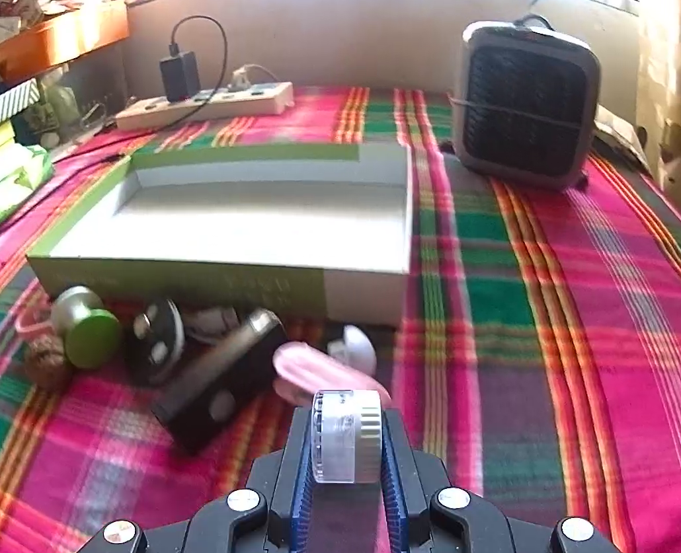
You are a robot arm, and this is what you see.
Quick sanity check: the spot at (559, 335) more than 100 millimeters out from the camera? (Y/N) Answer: Y
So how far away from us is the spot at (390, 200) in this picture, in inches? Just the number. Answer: 11.4
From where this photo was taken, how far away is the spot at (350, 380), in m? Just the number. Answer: 0.152
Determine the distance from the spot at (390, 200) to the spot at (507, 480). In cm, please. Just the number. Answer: 20.7
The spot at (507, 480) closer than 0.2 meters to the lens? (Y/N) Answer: Y
